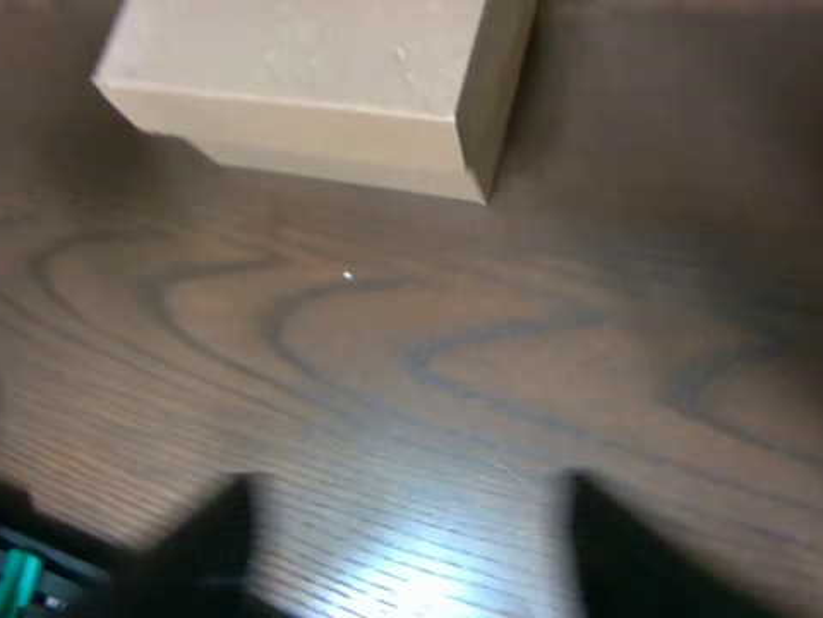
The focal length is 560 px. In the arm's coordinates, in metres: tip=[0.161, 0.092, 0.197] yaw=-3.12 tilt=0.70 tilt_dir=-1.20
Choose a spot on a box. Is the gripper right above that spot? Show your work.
Box: at (352, 91)
Going straight down, the gripper lands at: (519, 458)
Gap right in the image ~ -0.055 m
Gap up in the image ~ 0.156 m
Image right, in the arm's axes = (cos(yaw), sin(yaw)) = (cos(-3.12), sin(-3.12)) = (-1.000, -0.022)
Image up, in the arm's axes = (-sin(yaw), cos(yaw)) = (0.022, -1.000)
Move = gap right * image right + gap up * image up = -0.055 * (-1.000, -0.022) + 0.156 * (0.022, -1.000) = (0.058, -0.155) m
Goal = tip + move = (0.161, 0.092) + (0.058, -0.155) = (0.219, -0.063) m
Distance to move = sqrt(0.058**2 + (-0.155)**2) = 0.165 m
Lined up (within 0.02 m)? 0.165 >= 0.02, so no
